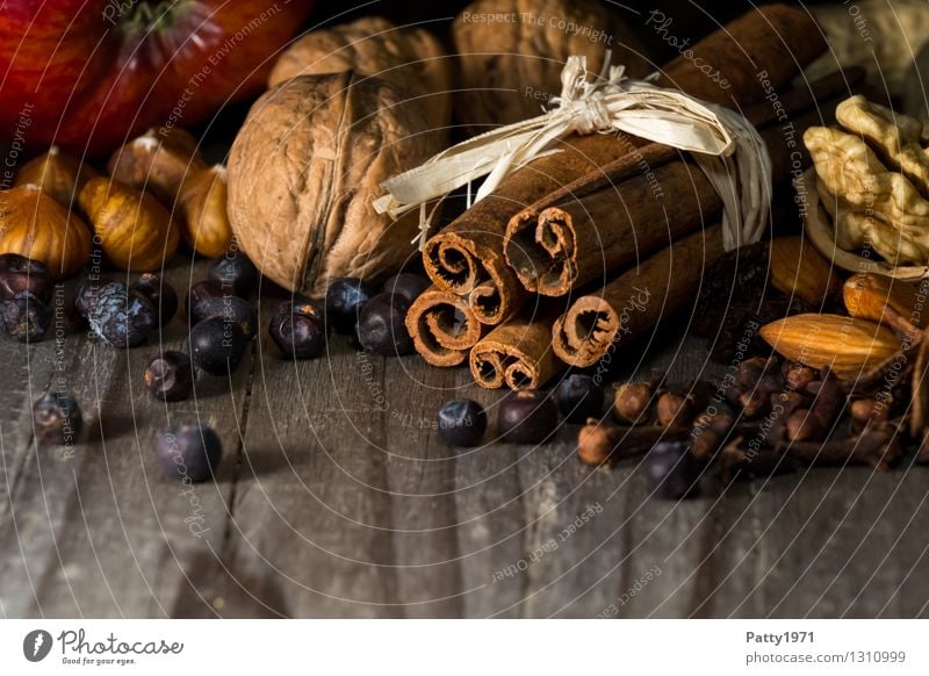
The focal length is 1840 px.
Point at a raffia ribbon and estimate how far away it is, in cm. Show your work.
Location: (604, 114)
Opposite edges: (381, 184), (761, 142)
Size in the image = √((761 − 381)² + (184 − 142)²) = 382 px
True size ≈ 6.6 cm
Distance = focal length × true size / size in the image = 1840 × 6.6 / 382 = 31.8 cm
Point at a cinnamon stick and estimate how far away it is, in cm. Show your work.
Location: (633, 206)
Opposite edges: (512, 266), (842, 94)
Size in the image = √((842 − 512)² + (266 − 94)²) = 372 px
True size ≈ 6.1 cm
Distance = focal length × true size / size in the image = 1840 × 6.1 / 372 = 30.2 cm
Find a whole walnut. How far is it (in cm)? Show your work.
Location: (325, 179)
Opposite edges: (286, 286), (362, 79)
Size in the image = √((362 − 286)² + (286 − 79)²) = 221 px
True size ≈ 3.9 cm
Distance = focal length × true size / size in the image = 1840 × 3.9 / 221 = 32.5 cm
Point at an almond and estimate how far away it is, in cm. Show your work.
Location: (833, 343)
Opposite edges: (761, 333), (899, 350)
Size in the image = √((899 − 761)² + (350 − 333)²) = 139 px
True size ≈ 2.2 cm
Distance = focal length × true size / size in the image = 1840 × 2.2 / 139 = 29.1 cm
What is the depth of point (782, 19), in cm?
36.4
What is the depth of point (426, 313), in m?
0.306
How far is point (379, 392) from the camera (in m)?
0.304
